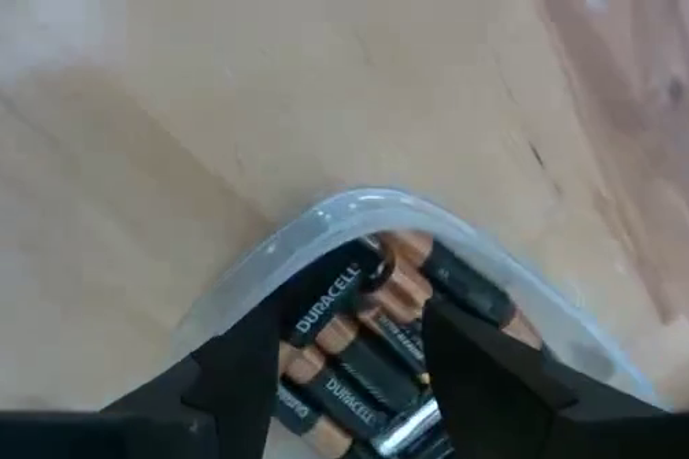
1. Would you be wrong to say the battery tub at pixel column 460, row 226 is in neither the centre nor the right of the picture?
Yes
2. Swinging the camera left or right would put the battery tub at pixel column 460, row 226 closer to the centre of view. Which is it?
Right
